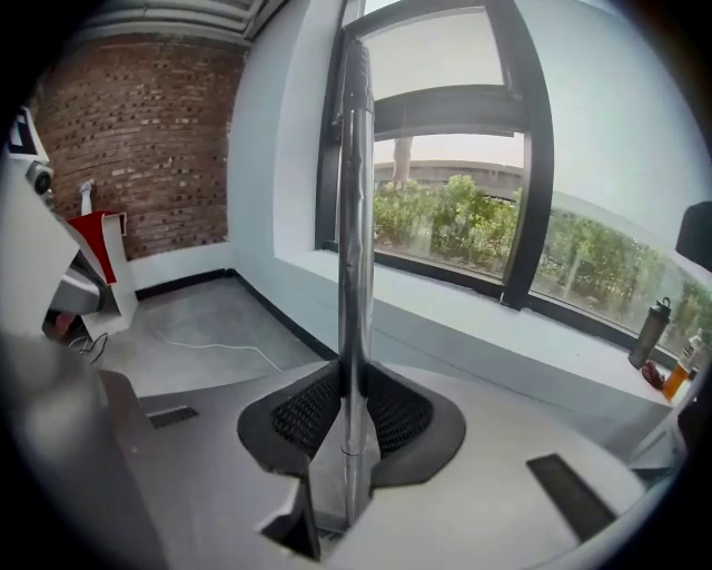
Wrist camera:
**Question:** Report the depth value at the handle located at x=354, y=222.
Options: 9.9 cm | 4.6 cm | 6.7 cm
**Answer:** 9.9 cm

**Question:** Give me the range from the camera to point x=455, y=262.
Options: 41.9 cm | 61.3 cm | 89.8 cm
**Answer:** 61.3 cm

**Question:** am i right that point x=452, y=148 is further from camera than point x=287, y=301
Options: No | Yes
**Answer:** No

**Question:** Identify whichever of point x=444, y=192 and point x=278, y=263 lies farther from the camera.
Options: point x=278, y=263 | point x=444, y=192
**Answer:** point x=278, y=263

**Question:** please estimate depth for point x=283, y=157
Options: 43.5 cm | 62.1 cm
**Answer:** 62.1 cm

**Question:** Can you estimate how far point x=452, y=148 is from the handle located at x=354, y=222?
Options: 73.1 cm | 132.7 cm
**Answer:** 73.1 cm

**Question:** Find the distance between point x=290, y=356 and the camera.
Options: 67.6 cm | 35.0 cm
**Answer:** 67.6 cm

